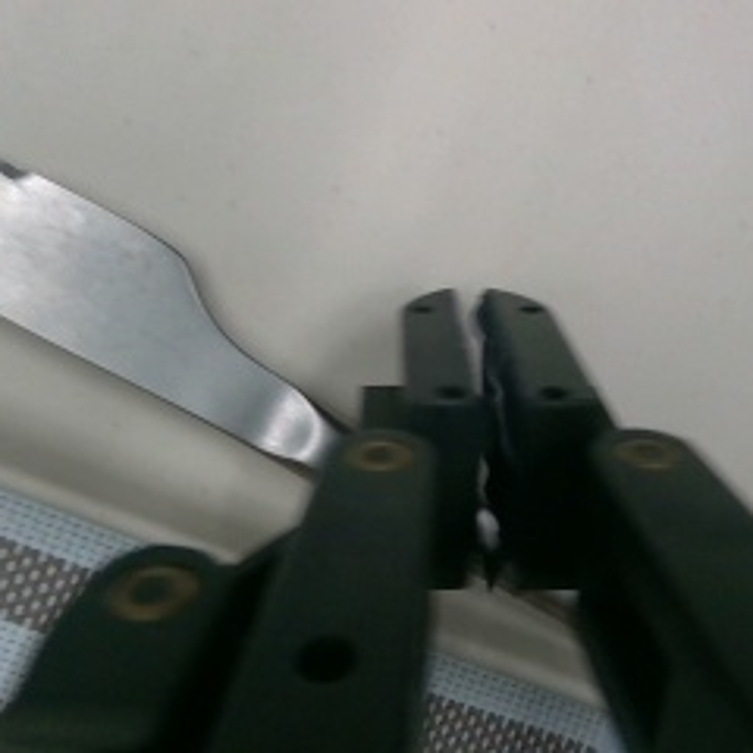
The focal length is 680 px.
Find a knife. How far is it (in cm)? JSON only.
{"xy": [39, 265], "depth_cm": 10.2}
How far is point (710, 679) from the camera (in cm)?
5.0
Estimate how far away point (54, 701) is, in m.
0.047
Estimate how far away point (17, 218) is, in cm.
10.1
